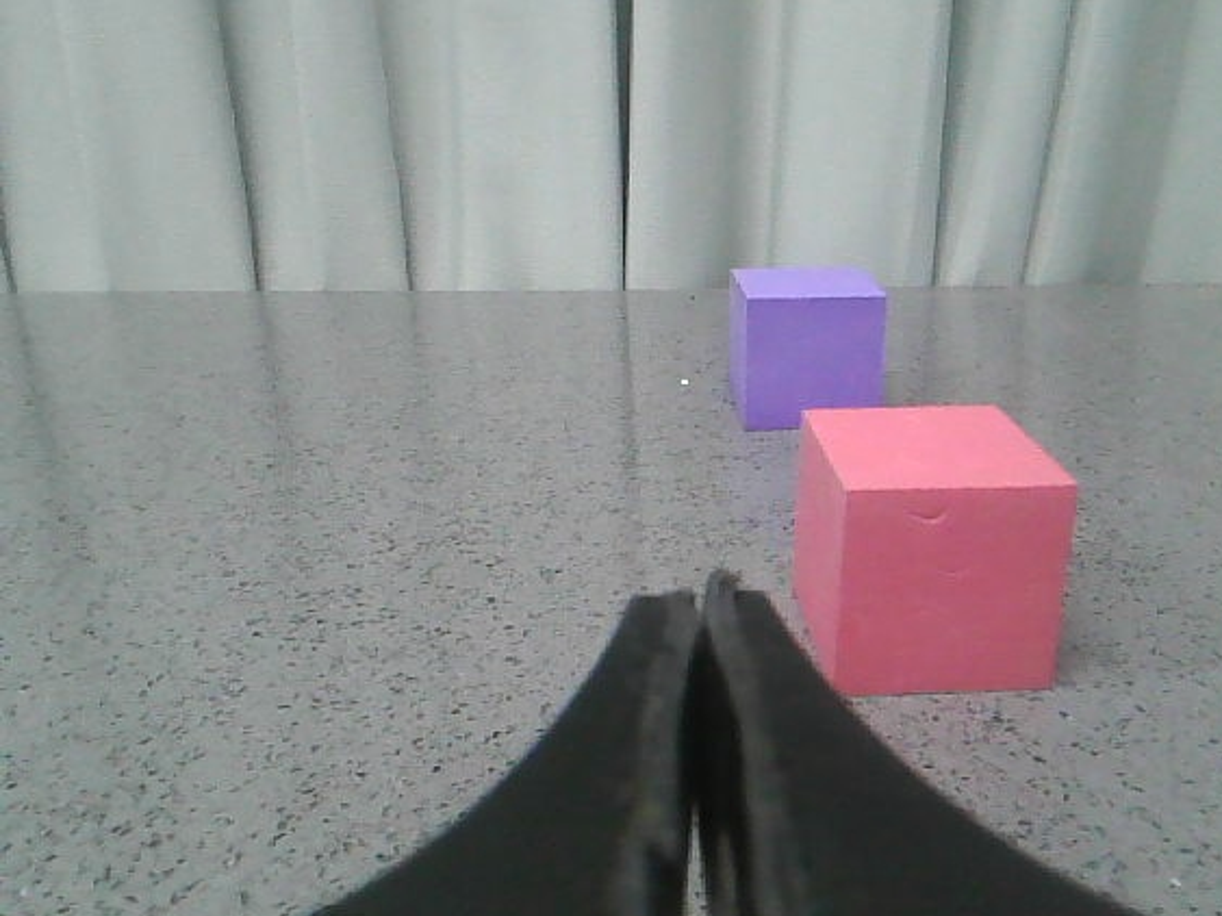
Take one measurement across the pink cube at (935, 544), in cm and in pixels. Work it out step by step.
Actual size ≈ 8.2 cm
Opposite edges: (935, 406), (935, 689)
Apparent size = 689 - 406 = 283 px
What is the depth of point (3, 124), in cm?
66.4
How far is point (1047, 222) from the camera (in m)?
0.723
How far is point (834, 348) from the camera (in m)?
0.458
